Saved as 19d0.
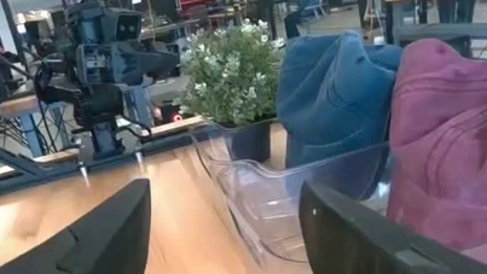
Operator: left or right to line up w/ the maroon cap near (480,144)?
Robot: right
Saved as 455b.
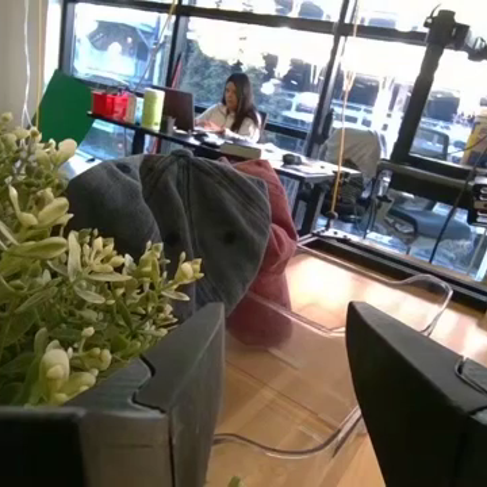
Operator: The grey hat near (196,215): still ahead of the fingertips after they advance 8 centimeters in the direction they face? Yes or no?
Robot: yes
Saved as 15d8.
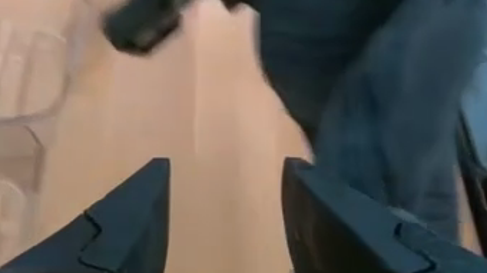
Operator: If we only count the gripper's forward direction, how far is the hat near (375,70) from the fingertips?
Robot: approx. 2.9 centimeters
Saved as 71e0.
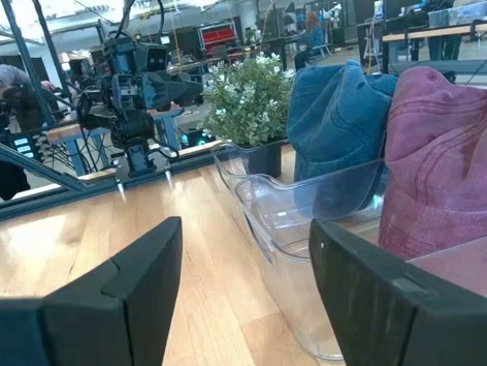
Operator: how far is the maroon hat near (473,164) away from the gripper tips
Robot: approx. 26.2 centimeters
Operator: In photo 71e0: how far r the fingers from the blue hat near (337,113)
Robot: approx. 30.4 centimeters
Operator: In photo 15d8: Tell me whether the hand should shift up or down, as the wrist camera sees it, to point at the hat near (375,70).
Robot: up
